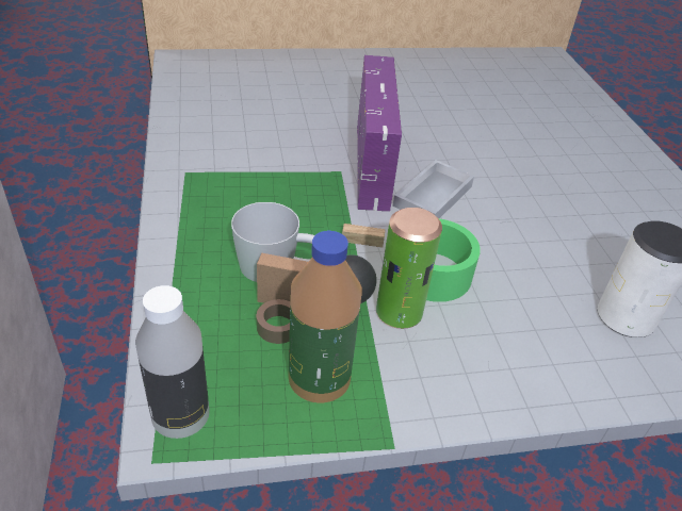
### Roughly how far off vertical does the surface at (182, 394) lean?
0 degrees.

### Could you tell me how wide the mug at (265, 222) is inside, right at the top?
3 in.

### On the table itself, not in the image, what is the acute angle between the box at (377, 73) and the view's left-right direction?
89 degrees.

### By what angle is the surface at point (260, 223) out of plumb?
6 degrees.

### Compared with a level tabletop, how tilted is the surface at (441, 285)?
90 degrees.

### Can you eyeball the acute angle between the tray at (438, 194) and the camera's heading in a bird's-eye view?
32 degrees.

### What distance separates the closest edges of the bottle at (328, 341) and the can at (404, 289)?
3 in.

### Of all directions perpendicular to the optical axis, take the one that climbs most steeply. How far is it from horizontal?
48 degrees.

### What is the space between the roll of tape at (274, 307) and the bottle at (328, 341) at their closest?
1 in.

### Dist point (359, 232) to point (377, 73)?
10 in.

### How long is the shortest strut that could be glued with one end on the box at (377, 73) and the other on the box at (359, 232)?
2 in.

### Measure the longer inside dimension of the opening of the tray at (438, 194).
4 in.

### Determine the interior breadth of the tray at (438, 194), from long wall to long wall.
2 in.

